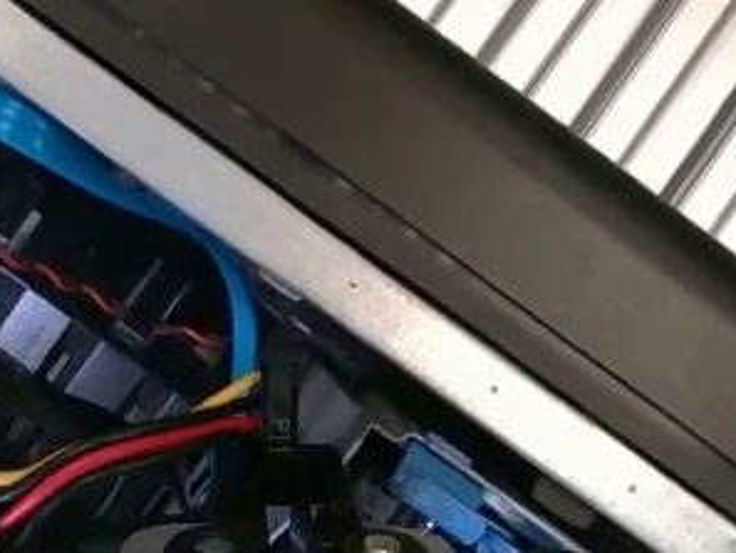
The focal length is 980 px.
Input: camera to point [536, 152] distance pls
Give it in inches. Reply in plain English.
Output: In camera coordinates, point [536, 152] has a depth of 6.5 inches.
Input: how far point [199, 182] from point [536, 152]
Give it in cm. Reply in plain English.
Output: Measured in 3D, the distance from point [199, 182] to point [536, 152] is 5.5 centimetres.
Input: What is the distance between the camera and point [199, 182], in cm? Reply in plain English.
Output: From the viewpoint of this photo, point [199, 182] is 15.2 centimetres away.
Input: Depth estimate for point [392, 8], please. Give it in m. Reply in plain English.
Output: The z-distance from the camera to point [392, 8] is 0.162 metres.
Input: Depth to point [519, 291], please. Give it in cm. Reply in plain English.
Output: From the lens, point [519, 291] is about 16.2 centimetres away.
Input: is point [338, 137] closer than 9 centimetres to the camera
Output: nope
